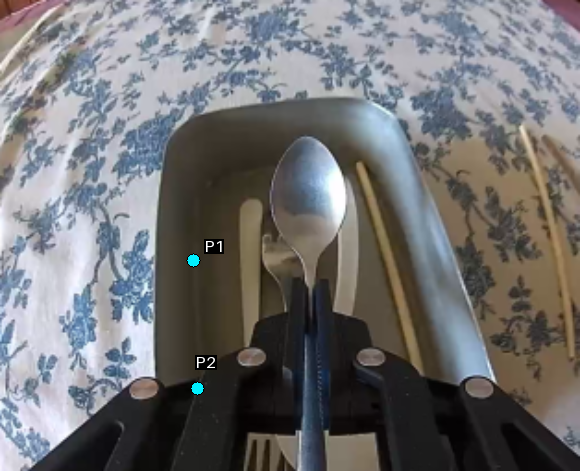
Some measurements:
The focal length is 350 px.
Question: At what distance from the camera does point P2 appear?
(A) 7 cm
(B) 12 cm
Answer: A

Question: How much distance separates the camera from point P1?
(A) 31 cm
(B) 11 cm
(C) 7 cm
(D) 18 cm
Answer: D

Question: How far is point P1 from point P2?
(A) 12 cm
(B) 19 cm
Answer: A

